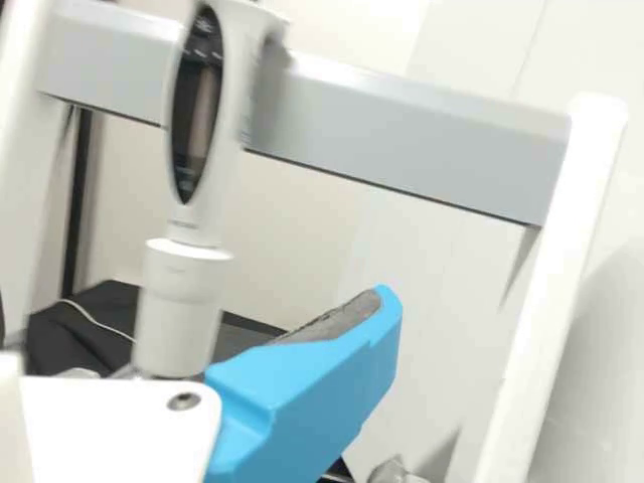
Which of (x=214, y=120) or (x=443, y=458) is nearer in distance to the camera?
(x=214, y=120)

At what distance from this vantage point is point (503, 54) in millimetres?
331

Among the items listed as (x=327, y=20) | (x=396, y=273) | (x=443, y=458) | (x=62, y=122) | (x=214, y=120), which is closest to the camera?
(x=214, y=120)

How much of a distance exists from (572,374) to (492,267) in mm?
86

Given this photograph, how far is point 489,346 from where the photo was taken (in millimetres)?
213

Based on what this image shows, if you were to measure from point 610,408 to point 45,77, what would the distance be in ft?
1.11

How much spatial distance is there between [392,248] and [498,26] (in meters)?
0.21

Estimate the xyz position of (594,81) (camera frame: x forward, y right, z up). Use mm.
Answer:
(264, 159, 96)

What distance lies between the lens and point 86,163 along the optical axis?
115.8cm

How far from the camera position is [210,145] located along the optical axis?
7.54 inches

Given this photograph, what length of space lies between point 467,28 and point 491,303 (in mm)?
229

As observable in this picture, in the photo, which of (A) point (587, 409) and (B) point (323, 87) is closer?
(B) point (323, 87)

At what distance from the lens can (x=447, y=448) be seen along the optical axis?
33.1cm

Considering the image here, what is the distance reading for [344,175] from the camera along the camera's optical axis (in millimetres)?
207

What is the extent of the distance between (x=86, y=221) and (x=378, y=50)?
877mm

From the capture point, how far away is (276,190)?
3.256 ft

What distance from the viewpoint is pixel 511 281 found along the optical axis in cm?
21.2

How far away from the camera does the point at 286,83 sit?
202 millimetres

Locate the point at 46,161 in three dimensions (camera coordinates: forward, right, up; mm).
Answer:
(239, -151, 43)

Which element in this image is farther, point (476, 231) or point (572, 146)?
point (476, 231)

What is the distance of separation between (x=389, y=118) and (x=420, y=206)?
21.7 cm

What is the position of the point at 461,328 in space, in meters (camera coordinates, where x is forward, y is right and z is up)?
(0.332, 0.102, -0.066)

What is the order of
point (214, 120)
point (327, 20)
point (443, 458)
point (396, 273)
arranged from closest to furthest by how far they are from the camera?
1. point (214, 120)
2. point (443, 458)
3. point (396, 273)
4. point (327, 20)
